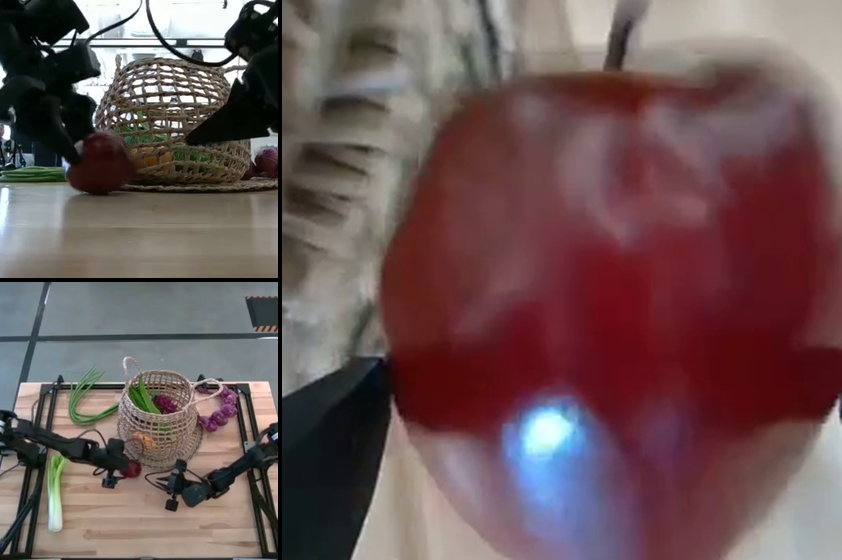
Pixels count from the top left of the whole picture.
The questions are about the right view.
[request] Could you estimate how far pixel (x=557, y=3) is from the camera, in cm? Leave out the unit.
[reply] 18.9
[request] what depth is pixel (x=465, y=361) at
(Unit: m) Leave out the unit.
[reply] 0.094
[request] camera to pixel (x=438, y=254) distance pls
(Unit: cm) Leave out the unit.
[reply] 9.8
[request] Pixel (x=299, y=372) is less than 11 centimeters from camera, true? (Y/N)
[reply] N
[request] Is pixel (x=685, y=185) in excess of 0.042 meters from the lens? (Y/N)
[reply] Y
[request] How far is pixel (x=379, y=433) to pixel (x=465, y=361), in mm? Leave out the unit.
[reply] 20
